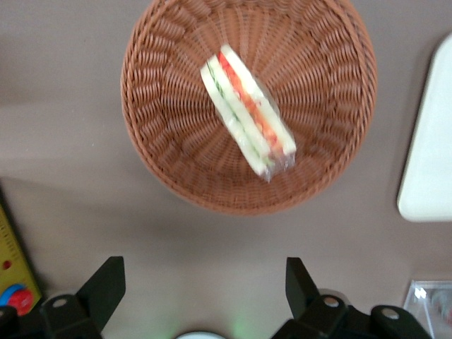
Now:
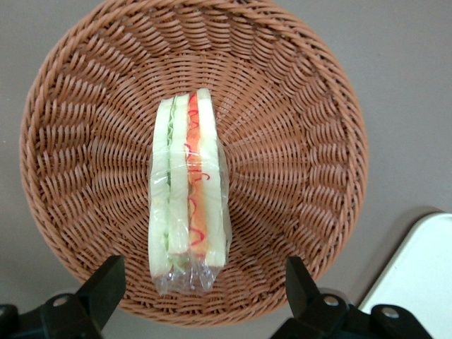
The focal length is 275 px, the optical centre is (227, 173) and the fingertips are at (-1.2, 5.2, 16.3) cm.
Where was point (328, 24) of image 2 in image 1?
out of view
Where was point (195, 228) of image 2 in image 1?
[268, 137]
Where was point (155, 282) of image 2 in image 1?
[262, 177]
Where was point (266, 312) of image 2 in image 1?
[339, 175]
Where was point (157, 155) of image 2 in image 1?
[220, 107]
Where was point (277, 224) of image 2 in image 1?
[321, 113]
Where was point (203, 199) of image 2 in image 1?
[264, 118]
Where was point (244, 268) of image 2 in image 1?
[312, 155]
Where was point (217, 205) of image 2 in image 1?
[275, 117]
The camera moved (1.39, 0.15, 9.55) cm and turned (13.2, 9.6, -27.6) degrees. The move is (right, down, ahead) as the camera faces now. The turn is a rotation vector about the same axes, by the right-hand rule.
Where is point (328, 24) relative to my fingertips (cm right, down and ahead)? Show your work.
In image 1: out of view, so can't triangulate
Estimated depth ~ 25.5 cm
Right of the camera ~ 9.4 cm
Down from the camera ~ -14.0 cm
Offset = (right, down, depth) - fingertips = (9.4, -14.0, 25.5) - (-1.2, 5.2, 16.3) = (10.6, -19.2, 9.2) cm
Is that point where the fingertips would close? no
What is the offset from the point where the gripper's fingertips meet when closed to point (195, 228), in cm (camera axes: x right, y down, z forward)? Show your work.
In image 1: (268, 137)
Lens distortion: small
Without the rotation = (268, 137) rotated by (-13.2, -9.6, 27.6) degrees = (220, 210)
Parallax in x = 220 - 195 = 25 px
Pixels from centre = 220 - 227 = -7 px
Depth = (focal length * move right - pixels from centre * move ahead) / parallax = (275 * 1.39 - (-7) * 9.55) / 25 = (382.25 - (-66.85)) / 25 = 449.1 / 25 = 18.0 cm
Right of the camera = (x - centre x) * depth / focal length = (195 - 227) * 18.0 / 275 = -2.1 cm
Down from the camera = (y - centre y) * depth / focal length = (228 - 173) * 18.0 / 275 = 3.6 cm
Offset = (right, down, depth) - fingertips = (-2.1, 3.6, 18.0) - (-1.2, 5.2, 16.3) = (-0.9, -1.6, 1.7) cm
Is that point where the fingertips would close? no
